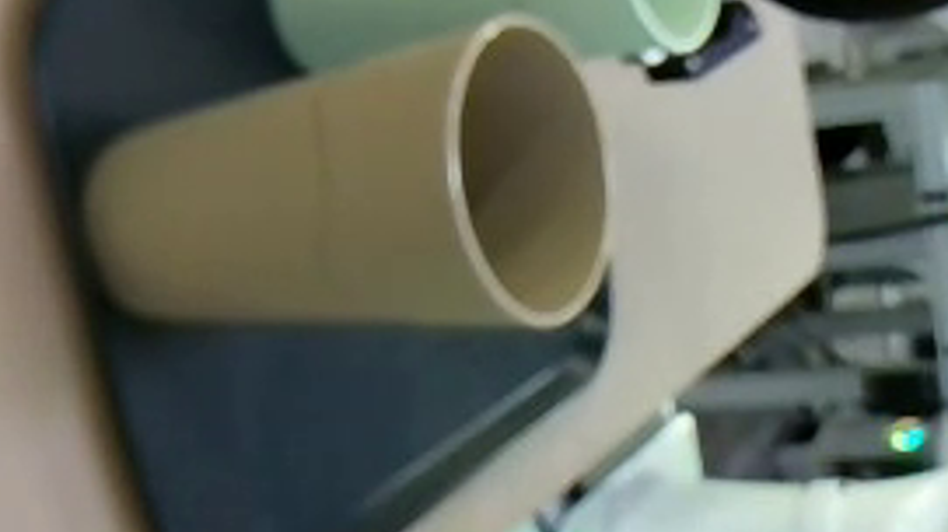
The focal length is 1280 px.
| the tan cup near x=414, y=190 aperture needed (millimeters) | 71 |
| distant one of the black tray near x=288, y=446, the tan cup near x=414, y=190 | black tray |
